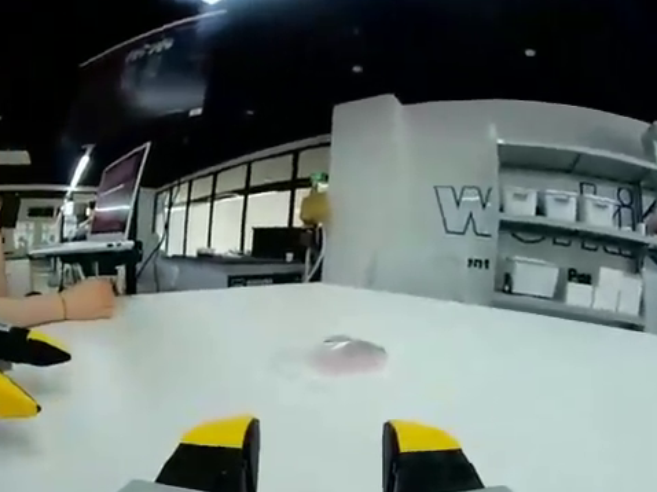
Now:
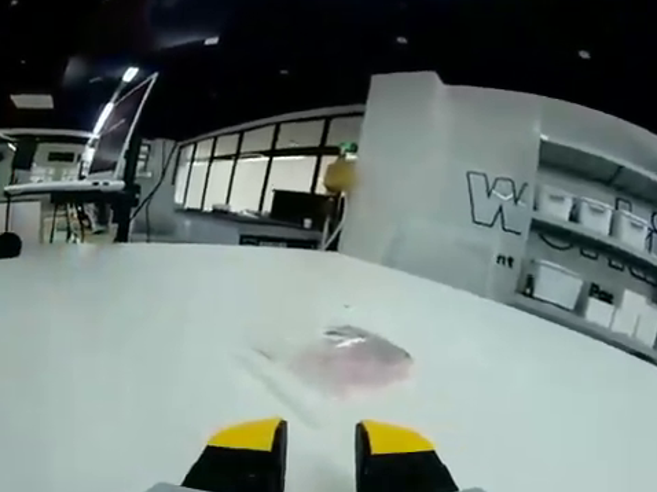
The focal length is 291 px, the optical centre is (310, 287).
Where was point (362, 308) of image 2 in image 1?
[347, 324]
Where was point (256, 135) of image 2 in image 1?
[229, 175]
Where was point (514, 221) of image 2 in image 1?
[485, 225]
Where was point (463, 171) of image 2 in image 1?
[430, 186]
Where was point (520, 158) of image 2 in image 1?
[480, 165]
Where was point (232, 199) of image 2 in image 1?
[214, 242]
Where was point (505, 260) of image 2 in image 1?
[481, 263]
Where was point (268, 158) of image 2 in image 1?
[243, 197]
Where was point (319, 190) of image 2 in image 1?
[296, 223]
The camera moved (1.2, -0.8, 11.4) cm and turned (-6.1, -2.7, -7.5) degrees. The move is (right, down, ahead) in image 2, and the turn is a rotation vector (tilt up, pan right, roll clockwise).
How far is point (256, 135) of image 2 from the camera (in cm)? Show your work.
Match in image 1: (229, 175)
Lens distortion: too large to triangulate
Estimated depth ≈ 438.3 cm
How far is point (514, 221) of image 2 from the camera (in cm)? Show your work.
Match in image 1: (485, 225)
Lens distortion: too large to triangulate
Estimated depth ≈ 198.3 cm
